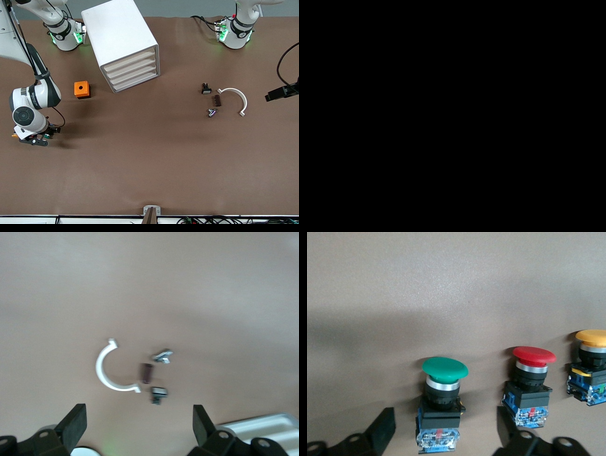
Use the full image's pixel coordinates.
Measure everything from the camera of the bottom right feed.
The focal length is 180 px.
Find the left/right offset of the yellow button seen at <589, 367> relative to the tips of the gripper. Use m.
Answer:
0.150 meters to the right.
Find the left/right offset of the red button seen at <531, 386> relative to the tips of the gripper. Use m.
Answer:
0.078 meters to the right.
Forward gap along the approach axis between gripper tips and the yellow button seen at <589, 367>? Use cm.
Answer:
About 2.7 centimeters.
